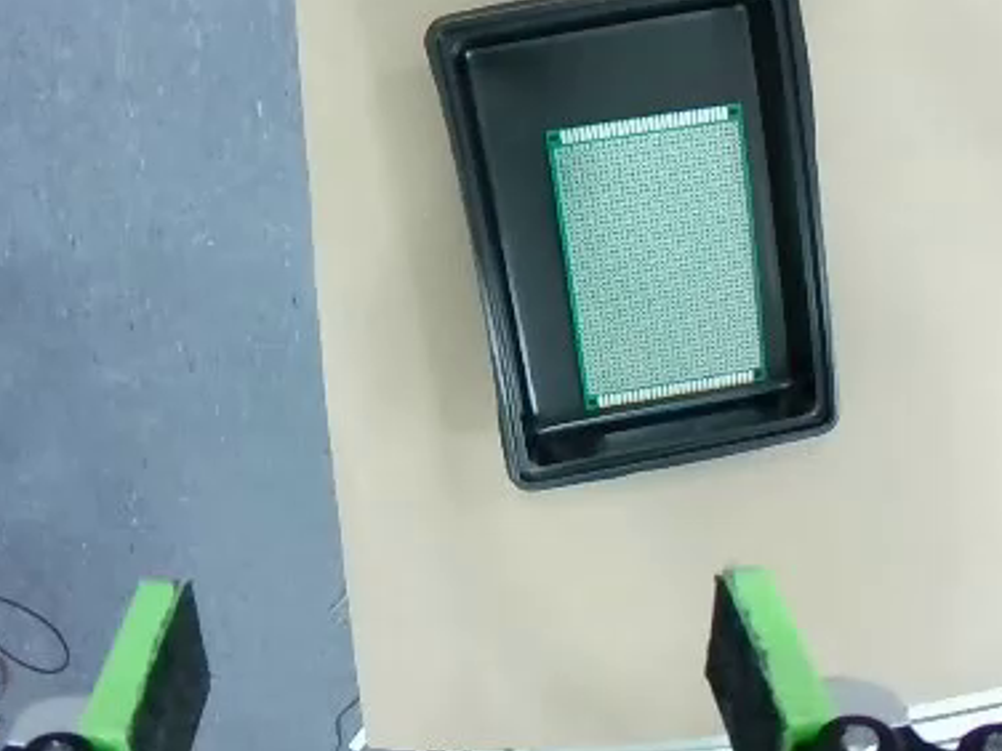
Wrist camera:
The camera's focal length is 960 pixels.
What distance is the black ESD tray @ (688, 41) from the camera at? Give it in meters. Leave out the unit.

0.359

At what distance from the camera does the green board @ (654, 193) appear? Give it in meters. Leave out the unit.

0.379

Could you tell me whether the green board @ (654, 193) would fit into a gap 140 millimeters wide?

yes

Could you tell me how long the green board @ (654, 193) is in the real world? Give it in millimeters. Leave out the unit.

119

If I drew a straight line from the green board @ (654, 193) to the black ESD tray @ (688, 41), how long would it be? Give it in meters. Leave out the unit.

0.063

